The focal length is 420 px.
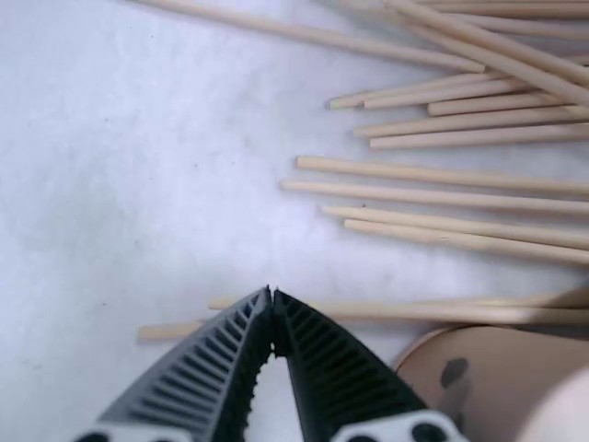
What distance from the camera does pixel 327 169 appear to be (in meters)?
0.160

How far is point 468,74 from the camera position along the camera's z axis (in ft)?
0.528

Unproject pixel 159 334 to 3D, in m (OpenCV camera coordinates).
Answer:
(-0.046, 0.044, 0.154)

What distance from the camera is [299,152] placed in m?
0.164

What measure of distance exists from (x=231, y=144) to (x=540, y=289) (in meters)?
0.124

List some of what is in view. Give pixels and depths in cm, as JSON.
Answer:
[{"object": "scattered wooden chopsticks", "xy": [442, 175], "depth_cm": 15.3}]

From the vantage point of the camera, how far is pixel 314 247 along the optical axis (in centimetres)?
15.5

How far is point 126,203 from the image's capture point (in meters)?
0.168

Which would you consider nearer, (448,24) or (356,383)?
(356,383)

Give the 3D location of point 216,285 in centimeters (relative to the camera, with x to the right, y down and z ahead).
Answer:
(-2.6, 2.6, 15.7)

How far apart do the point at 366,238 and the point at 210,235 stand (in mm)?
59

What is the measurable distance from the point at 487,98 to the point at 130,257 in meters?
0.148

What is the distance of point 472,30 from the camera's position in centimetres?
16.2

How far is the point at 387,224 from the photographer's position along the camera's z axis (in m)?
0.153

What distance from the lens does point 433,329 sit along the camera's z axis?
144 mm

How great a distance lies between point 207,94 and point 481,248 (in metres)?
0.122

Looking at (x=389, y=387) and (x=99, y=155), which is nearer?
(x=389, y=387)
